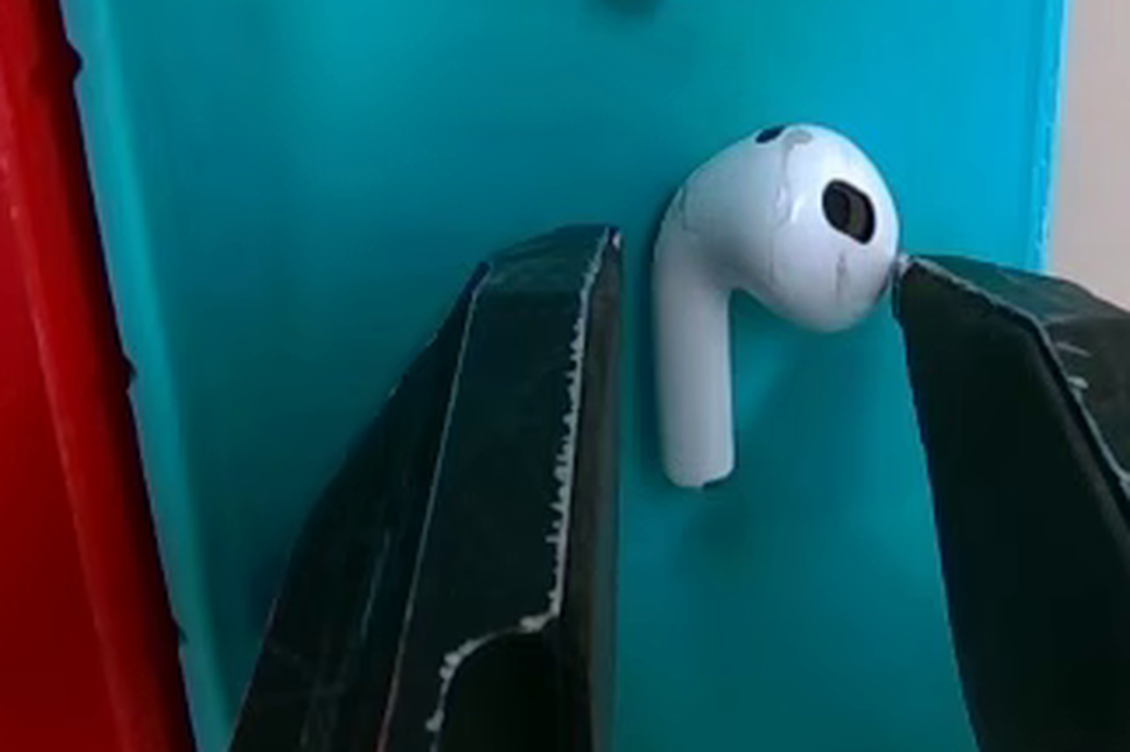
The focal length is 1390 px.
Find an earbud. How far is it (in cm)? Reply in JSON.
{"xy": [753, 278], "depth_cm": 9.4}
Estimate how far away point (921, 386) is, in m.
0.091
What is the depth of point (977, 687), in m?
0.080
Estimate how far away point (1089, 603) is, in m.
0.067
